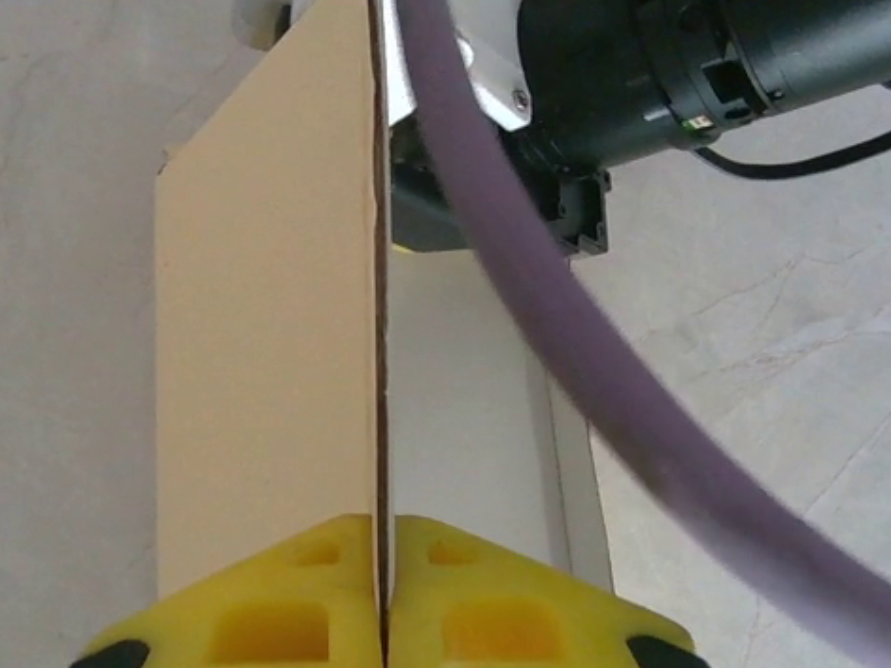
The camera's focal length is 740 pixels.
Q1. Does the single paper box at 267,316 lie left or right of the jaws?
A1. left

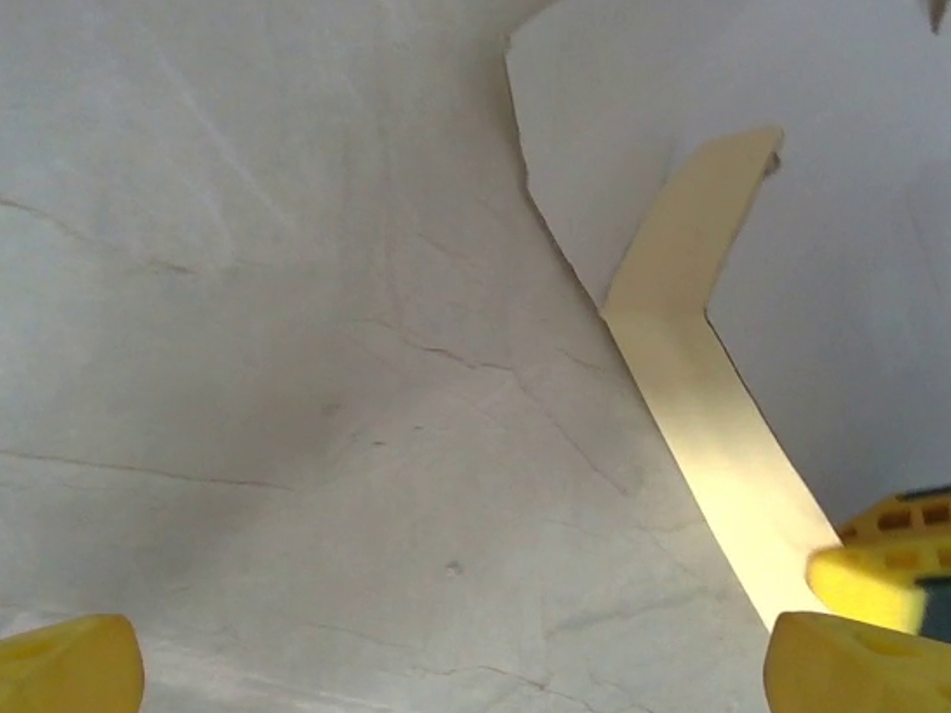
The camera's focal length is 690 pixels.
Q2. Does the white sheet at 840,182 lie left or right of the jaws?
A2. right

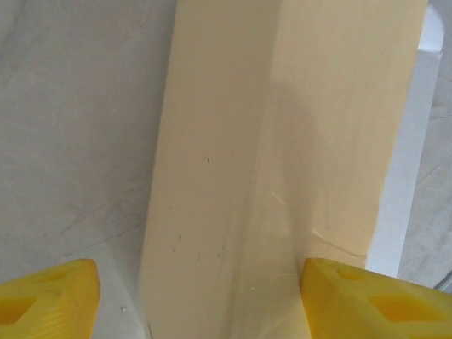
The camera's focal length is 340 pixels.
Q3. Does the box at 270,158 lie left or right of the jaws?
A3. right

